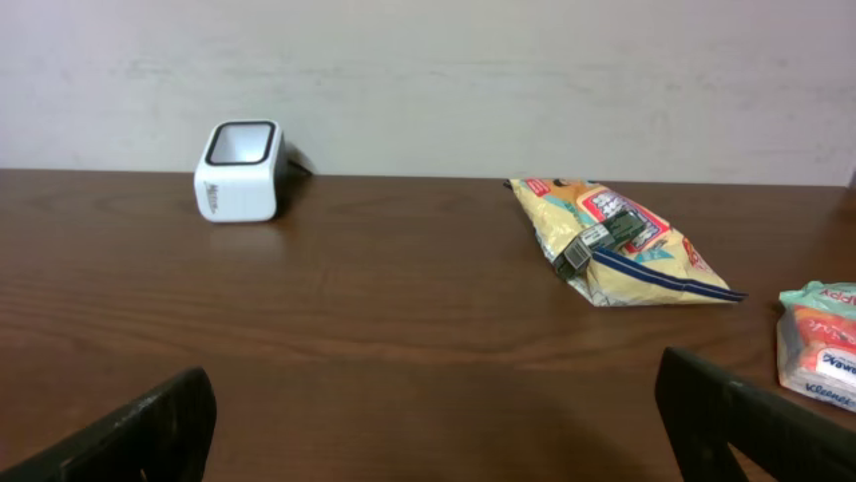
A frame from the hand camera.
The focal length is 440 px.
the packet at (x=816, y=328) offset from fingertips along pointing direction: 18.1 cm
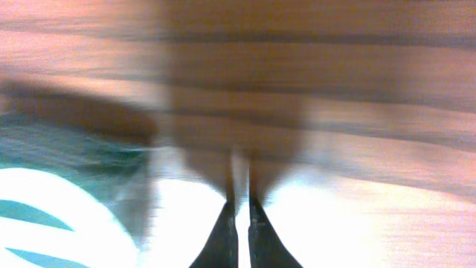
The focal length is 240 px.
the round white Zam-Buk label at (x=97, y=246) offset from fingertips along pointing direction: 0.9 cm
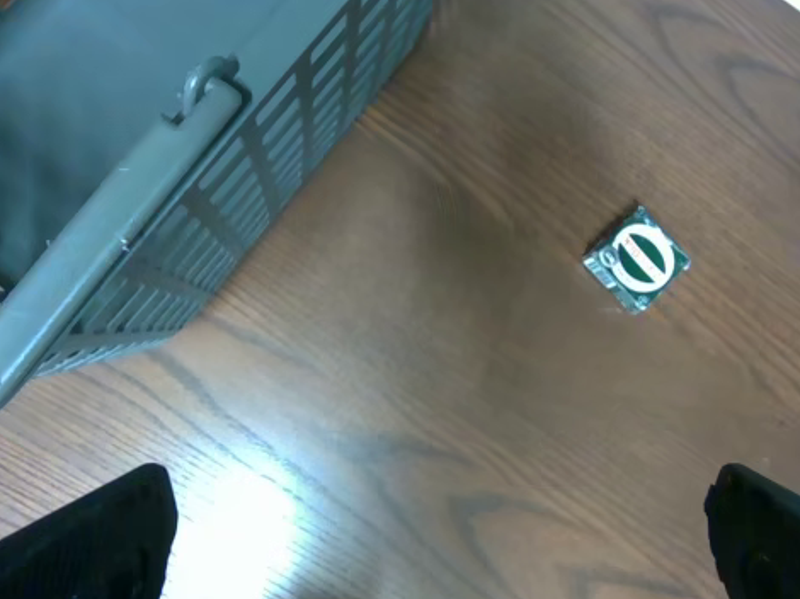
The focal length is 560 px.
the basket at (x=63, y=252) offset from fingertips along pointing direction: 8.0 cm
